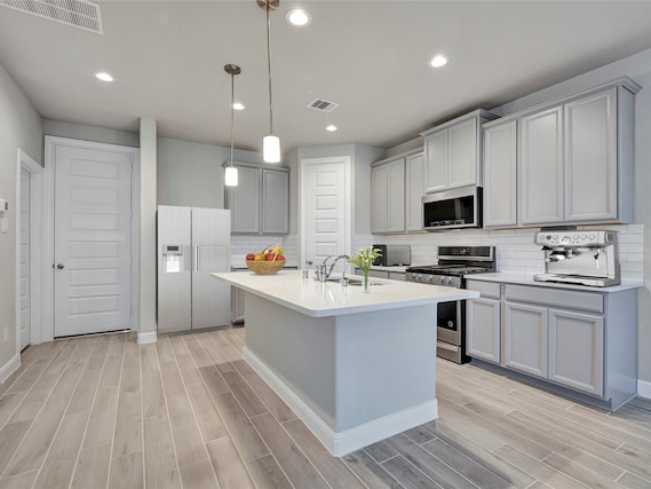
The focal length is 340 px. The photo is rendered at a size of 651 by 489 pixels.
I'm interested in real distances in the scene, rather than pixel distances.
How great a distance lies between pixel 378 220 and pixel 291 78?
2458 mm

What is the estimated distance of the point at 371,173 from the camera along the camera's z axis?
203 inches

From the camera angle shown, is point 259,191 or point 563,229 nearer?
point 563,229

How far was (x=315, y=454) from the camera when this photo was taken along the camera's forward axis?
1.91m

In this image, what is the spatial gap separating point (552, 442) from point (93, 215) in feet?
17.1

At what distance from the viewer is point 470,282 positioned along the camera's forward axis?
3232 mm

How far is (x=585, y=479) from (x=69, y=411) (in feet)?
10.4

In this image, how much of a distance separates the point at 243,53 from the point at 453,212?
8.48 ft

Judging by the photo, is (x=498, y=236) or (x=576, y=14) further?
(x=498, y=236)

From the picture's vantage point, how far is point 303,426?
86.4 inches

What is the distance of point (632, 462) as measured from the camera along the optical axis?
5.89 ft

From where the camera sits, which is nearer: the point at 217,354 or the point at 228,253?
the point at 217,354

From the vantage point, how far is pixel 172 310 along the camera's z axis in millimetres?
4377

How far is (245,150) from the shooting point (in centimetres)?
553

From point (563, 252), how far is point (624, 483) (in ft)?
5.44

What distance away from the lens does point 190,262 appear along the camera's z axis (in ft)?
14.7

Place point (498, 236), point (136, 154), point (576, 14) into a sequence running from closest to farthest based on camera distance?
point (576, 14) → point (498, 236) → point (136, 154)

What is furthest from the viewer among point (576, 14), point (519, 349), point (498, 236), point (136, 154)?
point (136, 154)

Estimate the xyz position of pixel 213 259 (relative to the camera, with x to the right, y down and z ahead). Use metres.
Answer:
(-1.50, 0.20, 4.65)

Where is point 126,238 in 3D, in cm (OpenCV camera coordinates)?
(-265, -8, 465)

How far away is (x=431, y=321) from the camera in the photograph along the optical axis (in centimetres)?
230

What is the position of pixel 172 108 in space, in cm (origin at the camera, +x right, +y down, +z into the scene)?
(-170, -151, 386)

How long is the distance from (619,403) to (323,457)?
2209mm
